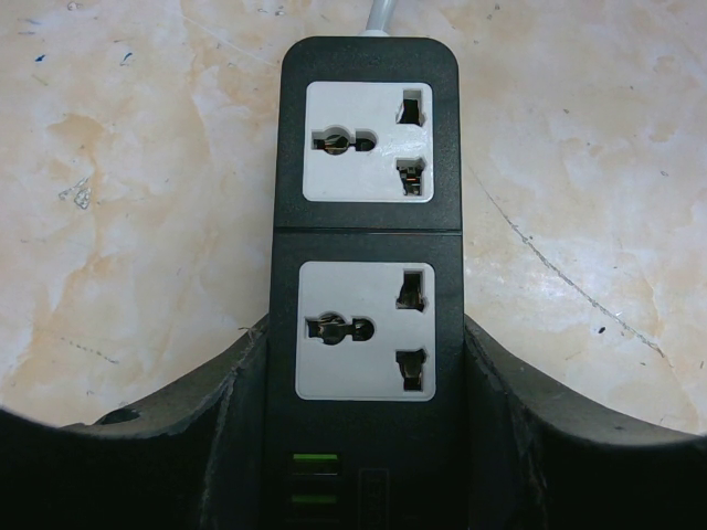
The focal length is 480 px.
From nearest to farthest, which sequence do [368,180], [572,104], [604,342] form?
[368,180], [604,342], [572,104]

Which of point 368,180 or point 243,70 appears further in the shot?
point 243,70

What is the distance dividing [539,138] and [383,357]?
0.103m

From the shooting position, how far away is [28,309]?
16.1cm

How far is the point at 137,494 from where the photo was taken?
0.183 ft

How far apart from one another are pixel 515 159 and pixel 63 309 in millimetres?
162

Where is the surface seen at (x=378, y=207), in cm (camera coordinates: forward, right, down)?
(12.2, 0.6, -1.5)

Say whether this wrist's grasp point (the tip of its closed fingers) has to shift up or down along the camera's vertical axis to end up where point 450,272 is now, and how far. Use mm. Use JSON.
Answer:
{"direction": "up", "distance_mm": 18}

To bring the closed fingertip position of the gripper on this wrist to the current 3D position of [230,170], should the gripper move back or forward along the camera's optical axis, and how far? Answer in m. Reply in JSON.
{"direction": "forward", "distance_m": 0.021}

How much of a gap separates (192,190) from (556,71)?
5.47 inches

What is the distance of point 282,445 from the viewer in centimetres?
11.3

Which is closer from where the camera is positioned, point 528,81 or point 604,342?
point 604,342

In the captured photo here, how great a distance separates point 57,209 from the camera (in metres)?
0.170

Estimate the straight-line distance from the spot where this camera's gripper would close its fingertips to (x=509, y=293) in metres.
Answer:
0.048

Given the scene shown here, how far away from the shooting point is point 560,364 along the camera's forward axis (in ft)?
0.483

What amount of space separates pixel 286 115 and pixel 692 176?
0.457ft

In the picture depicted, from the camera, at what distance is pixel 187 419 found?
72mm

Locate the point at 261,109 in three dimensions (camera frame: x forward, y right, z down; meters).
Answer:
(0.175, -0.034, -0.057)

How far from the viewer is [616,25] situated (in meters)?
0.176

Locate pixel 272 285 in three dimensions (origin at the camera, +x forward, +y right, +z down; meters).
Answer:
(0.119, -0.020, 0.005)

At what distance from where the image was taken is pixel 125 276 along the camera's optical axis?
162 mm

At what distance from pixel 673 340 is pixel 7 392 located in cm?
21.3

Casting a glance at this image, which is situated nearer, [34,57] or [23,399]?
[23,399]

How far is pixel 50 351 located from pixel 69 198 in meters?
0.054

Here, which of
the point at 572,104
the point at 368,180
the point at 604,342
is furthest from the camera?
the point at 572,104

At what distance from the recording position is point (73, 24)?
0.189 metres

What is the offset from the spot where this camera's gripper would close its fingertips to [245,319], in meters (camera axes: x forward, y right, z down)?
(0.007, -0.040, -0.002)
